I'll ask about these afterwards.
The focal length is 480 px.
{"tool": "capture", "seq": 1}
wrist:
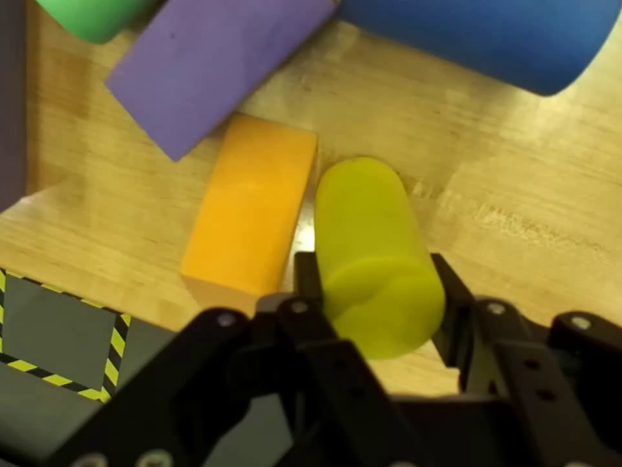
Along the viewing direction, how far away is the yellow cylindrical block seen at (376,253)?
The range from the camera to the yellow cylindrical block seen at (376,253) is 0.14 metres.
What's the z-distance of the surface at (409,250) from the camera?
The surface at (409,250) sits 0.14 metres from the camera.
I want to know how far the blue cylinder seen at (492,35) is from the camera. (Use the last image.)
The z-distance from the camera to the blue cylinder seen at (492,35) is 0.14 metres.
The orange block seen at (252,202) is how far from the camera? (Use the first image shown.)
Measured from the camera, the orange block seen at (252,202) is 0.17 metres away.
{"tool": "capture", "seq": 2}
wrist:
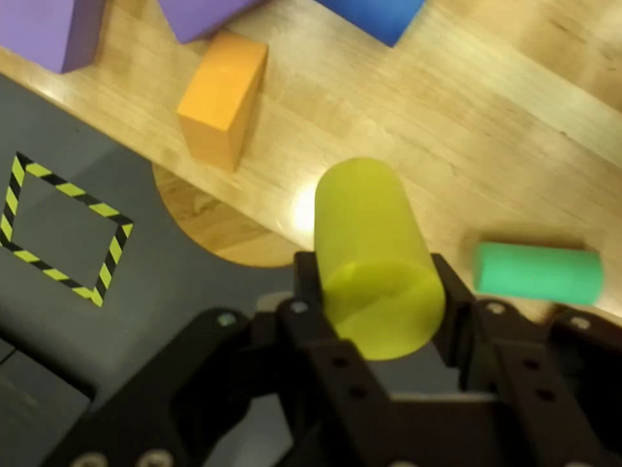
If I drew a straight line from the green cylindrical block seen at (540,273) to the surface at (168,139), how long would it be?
The estimated distance from the surface at (168,139) to the green cylindrical block seen at (540,273) is 0.29 metres.
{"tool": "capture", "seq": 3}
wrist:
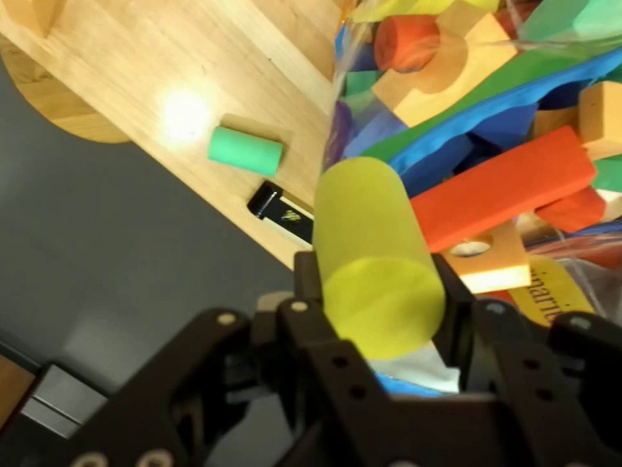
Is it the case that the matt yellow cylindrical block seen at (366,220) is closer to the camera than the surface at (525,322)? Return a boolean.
false
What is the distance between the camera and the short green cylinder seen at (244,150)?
The estimated depth of the short green cylinder seen at (244,150) from the camera is 0.49 metres.
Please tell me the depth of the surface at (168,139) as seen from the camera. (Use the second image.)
From where the picture was taken, the surface at (168,139) is about 0.37 metres away.
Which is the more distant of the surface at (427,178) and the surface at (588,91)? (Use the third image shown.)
Between the surface at (427,178) and the surface at (588,91), the more distant from the lens is the surface at (427,178).
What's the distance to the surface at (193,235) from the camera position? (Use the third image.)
The surface at (193,235) lies at roughly 1.78 metres from the camera.
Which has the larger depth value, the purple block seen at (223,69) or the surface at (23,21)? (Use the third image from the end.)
Of the purple block seen at (223,69) and the surface at (23,21), the more remote from the camera is the surface at (23,21).
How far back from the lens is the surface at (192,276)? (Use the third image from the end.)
The surface at (192,276) lies at roughly 0.16 metres from the camera.
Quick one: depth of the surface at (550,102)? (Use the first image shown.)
The camera is separated from the surface at (550,102) by 0.18 metres.
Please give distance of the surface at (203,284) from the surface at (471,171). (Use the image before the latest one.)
From the surface at (203,284) to the surface at (471,171) it is 1.44 metres.
